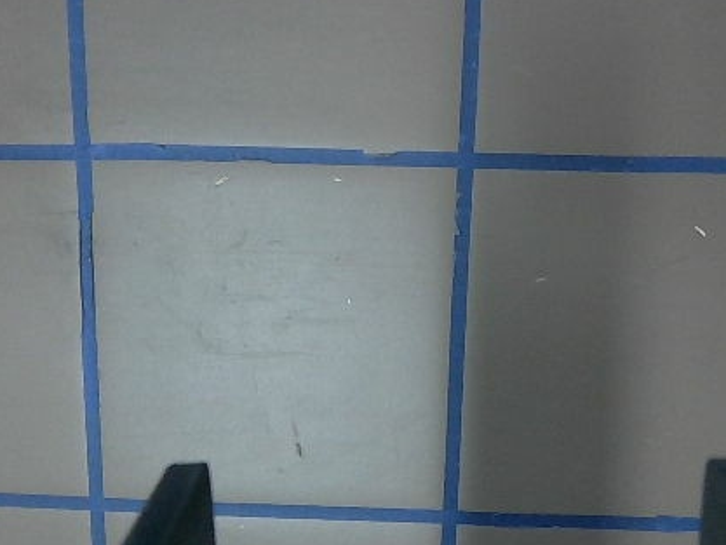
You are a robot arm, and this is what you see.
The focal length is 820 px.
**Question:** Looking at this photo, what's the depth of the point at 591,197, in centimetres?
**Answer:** 49.9 centimetres

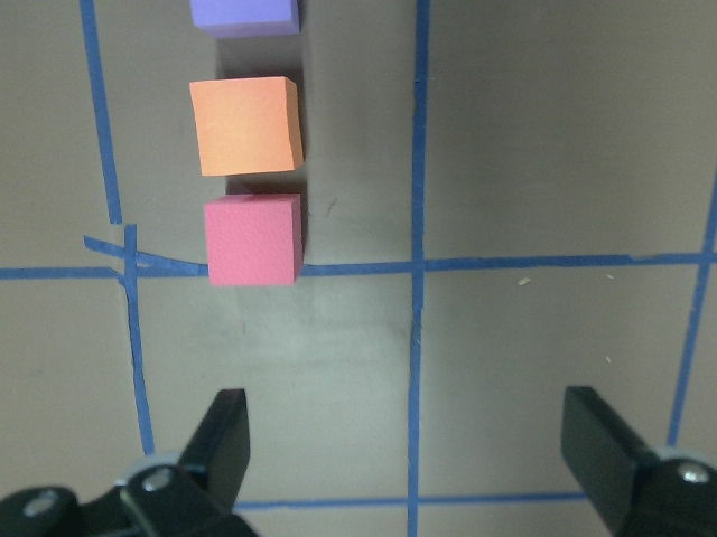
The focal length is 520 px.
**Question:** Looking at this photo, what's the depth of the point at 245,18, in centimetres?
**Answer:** 31.6 centimetres

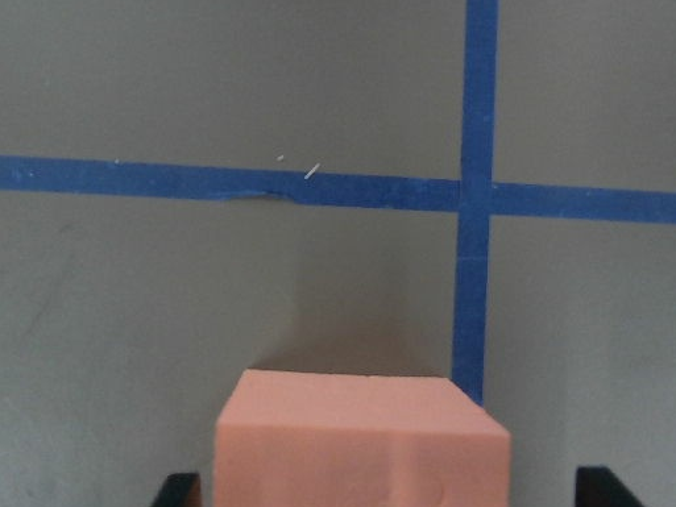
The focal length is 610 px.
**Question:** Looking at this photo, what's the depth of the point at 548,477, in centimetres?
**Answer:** 18.8 centimetres

